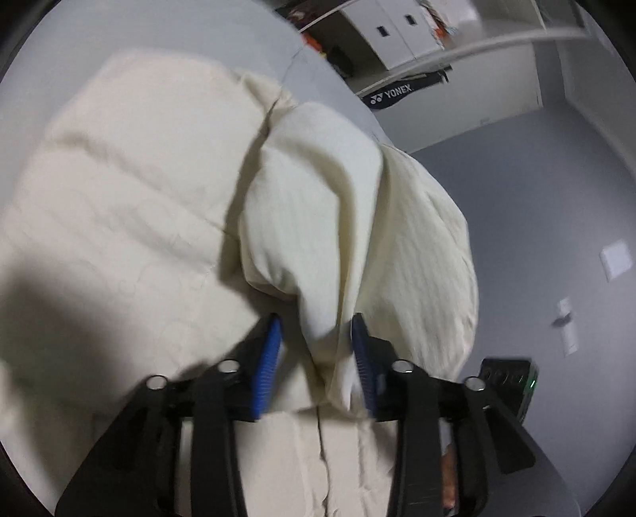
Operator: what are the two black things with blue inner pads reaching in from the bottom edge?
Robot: They look like the fingers of the gripper the camera is mounted on.
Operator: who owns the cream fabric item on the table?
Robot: Can't tell who owns it from a photo.
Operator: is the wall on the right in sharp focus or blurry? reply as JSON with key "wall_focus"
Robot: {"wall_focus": "blurry"}
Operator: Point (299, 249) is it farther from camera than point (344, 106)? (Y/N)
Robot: N
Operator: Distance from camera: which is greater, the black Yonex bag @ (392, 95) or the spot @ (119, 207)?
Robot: the black Yonex bag
